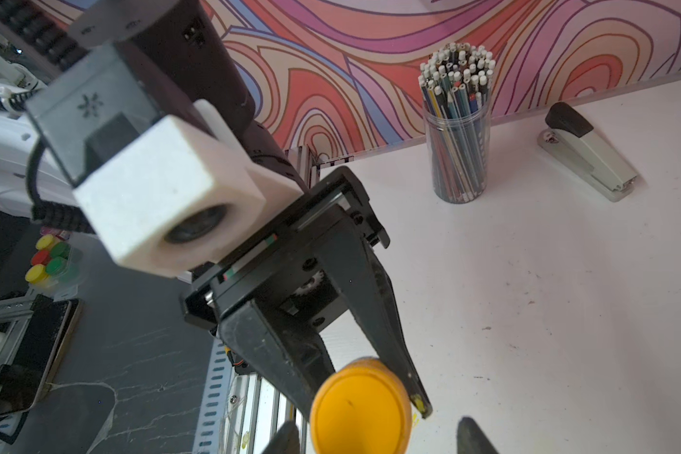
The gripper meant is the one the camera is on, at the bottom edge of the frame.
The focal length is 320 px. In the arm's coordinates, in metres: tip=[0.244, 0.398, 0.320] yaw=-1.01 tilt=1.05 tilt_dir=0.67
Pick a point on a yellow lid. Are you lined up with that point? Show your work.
Yellow lid: pixel (362, 410)
Spot straight below the gripper: (387, 439)
Error right in the image ≈ -0.008 m
Error up in the image ≈ 0.008 m
Image right, in the arm's axes = (cos(yaw), sin(yaw)) = (cos(-1.01), sin(-1.01)) = (0.532, -0.847)
Image up, in the arm's axes = (-sin(yaw), cos(yaw)) = (0.847, 0.532)
Move = error right × image right + error up × image up = -0.008 × (0.532, -0.847) + 0.008 × (0.847, 0.532) = (0.003, 0.011) m
Goal = tip + move = (0.244, 0.398) + (0.003, 0.011) = (0.247, 0.409) m
Length of the move = √(0.003² + 0.011²) = 0.011 m
Lined up (within 0.02 m)? 0.011 < 0.02, so yes
